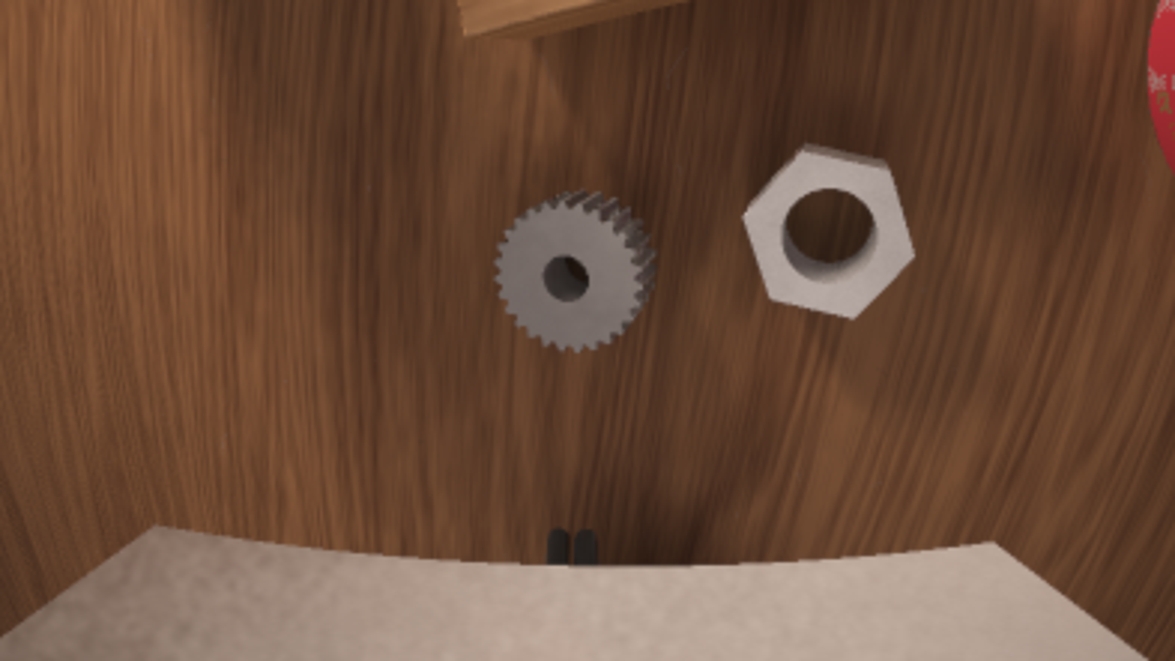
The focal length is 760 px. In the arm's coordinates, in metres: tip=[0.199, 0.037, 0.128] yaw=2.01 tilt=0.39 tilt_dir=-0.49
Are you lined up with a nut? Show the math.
Nut: pixel (817, 276)
Going straight down, the gripper lands at: (689, 345)
Gap right in the image ≈ 0.034 m
Gap up in the image ≈ 0.030 m
Image right, in the arm's axes = (cos(yaw), sin(yaw)) = (cos(2.01), sin(2.01)) = (-0.425, 0.905)
Image up, in the arm's axes = (-sin(yaw), cos(yaw)) = (-0.905, -0.425)
Move = gap right × image right + gap up × image up = 0.034 × (-0.425, 0.905) + 0.030 × (-0.905, -0.425) = (-0.042, 0.018) m
Target = tip + move = (0.199, 0.037) + (-0.042, 0.018) = (0.157, 0.055) m
Length of the move = √((-0.042)² + 0.018²) = 0.046 m
Lined up (within 0.02 m)? 0.046 ≥ 0.02, so no
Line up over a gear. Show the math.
Gear: pixel (557, 288)
Going straight down, the gripper lands at: (689, 345)
Gap right in the image ≈ -0.037 m
Gap up in the image ≈ 0.017 m
Image right, in the arm's axes = (cos(yaw), sin(yaw)) = (cos(2.01), sin(2.01)) = (-0.425, 0.905)
Image up, in the arm's axes = (-sin(yaw), cos(yaw)) = (-0.905, -0.425)
Move = gap right × image right + gap up × image up = -0.037 × (-0.425, 0.905) + 0.017 × (-0.905, -0.425) = (0.000, -0.041) m
Target = tip + move = (0.199, 0.037) + (0.000, -0.041) = (0.199, -0.004) m
Length of the move = √(0.000² + (-0.041)²) = 0.041 m
Lined up to begin with (within 0.02 m)? 0.041 ≥ 0.02, so no
